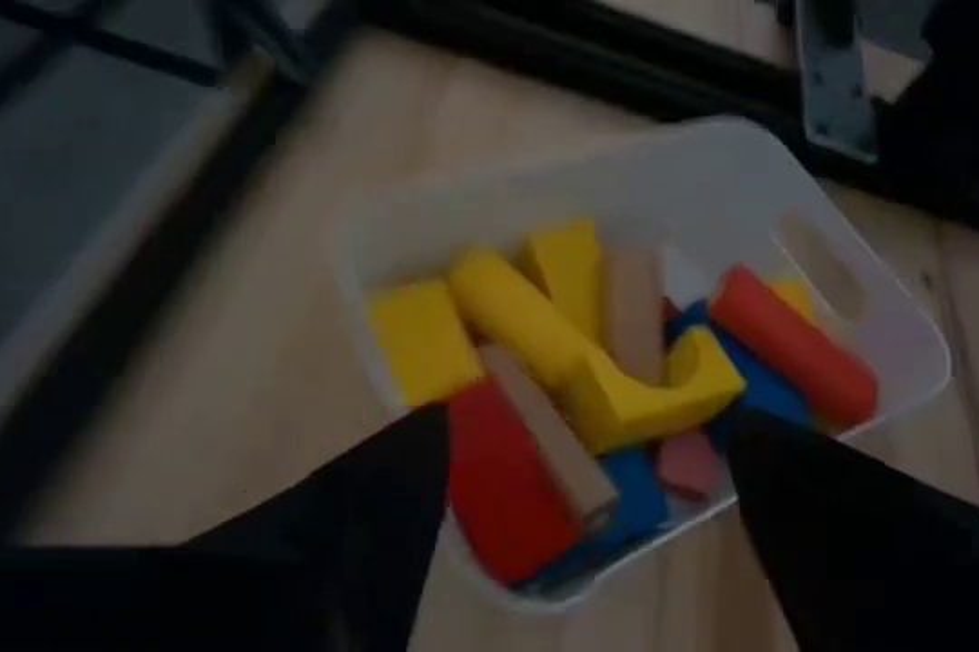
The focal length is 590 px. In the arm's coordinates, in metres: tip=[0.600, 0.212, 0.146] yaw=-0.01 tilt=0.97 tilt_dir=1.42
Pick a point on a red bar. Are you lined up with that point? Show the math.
Red bar: at (503, 479)
Where the gripper would land, going straight down: (523, 543)
Gap right in the picture: about -0.007 m
Gap up in the picture: about 0.018 m
Picture right, in the arm's axes = (cos(yaw), sin(yaw)) = (cos(-0.01), sin(-0.01)) = (1.000, -0.010)
Picture up, in the arm's axes = (-sin(yaw), cos(yaw)) = (0.010, 1.000)
Move = gap right * picture right + gap up * picture up = -0.007 * (1.000, -0.010) + 0.018 * (0.010, 1.000) = (-0.007, 0.018) m
Target = tip + move = (0.600, 0.212) + (-0.007, 0.018) = (0.593, 0.230) m
Length of the move = sqrt((-0.007)^2 + 0.018^2) = 0.019 m
Lined up (within 0.02 m)? 0.019 < 0.02, so yes
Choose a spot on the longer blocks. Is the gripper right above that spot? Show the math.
Longer blocks: at (573, 364)
Where the gripper would land, going straight down: (523, 543)
Gap right in the picture: about 0.015 m
Gap up in the picture: about 0.059 m
Picture right, in the arm's axes = (cos(yaw), sin(yaw)) = (cos(-0.01), sin(-0.01)) = (1.000, -0.010)
Picture up, in the arm's axes = (-sin(yaw), cos(yaw)) = (0.010, 1.000)
Move = gap right * picture right + gap up * picture up = 0.015 * (1.000, -0.010) + 0.059 * (0.010, 1.000) = (0.016, 0.059) m
Target = tip + move = (0.600, 0.212) + (0.016, 0.059) = (0.616, 0.271) m
Length of the move = sqrt(0.016^2 + 0.059^2) = 0.061 m
Lined up (within 0.02 m)? 0.061 >= 0.02, so no
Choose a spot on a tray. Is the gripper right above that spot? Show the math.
Tray: at (827, 272)
Where the gripper would land, going straight down: (523, 543)
Gap right in the picture: about 0.131 m
Gap up in the picture: about 0.119 m
Picture right, in the arm's axes = (cos(yaw), sin(yaw)) = (cos(-0.01), sin(-0.01)) = (1.000, -0.010)
Picture up, in the arm's axes = (-sin(yaw), cos(yaw)) = (0.010, 1.000)
Move = gap right * picture right + gap up * picture up = 0.131 * (1.000, -0.010) + 0.119 * (0.010, 1.000) = (0.132, 0.118) m
Target = tip + move = (0.600, 0.212) + (0.132, 0.118) = (0.732, 0.330) m
Length of the move = sqrt(0.132^2 + 0.118^2) = 0.177 m
Lined up (within 0.02 m)? 0.177 >= 0.02, so no
